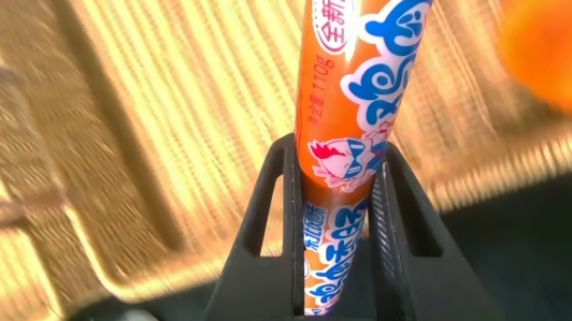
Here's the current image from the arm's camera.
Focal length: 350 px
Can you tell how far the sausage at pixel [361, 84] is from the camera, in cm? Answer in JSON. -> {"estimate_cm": 8.3}
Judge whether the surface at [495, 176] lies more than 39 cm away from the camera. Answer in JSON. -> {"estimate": false}
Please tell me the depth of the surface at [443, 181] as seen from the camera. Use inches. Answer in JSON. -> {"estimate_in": 7.2}
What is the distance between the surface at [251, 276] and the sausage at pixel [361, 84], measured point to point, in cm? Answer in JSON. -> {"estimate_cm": 5.2}
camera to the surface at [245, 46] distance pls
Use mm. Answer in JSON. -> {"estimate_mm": 264}
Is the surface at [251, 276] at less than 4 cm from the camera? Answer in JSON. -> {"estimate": false}
